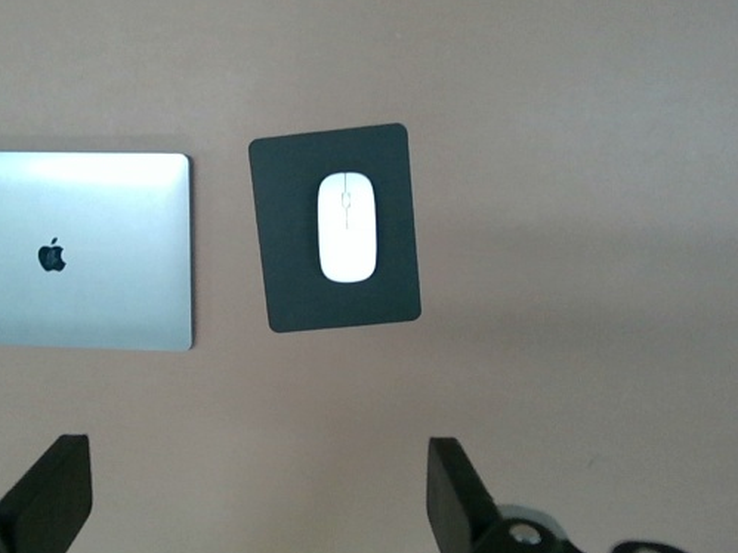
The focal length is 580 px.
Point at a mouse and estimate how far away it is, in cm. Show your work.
Location: (348, 226)
Edge pixels: (346, 172), (346, 283)
Size in the image = 283 - 172 = 111 px
Physical size: about 11.3 cm
Distance = focal length * physical size / size in the image = 580 * 11.3 / 111 = 59.0 cm
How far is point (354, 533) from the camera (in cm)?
65.7
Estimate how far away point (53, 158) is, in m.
0.60
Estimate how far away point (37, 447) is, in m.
0.66
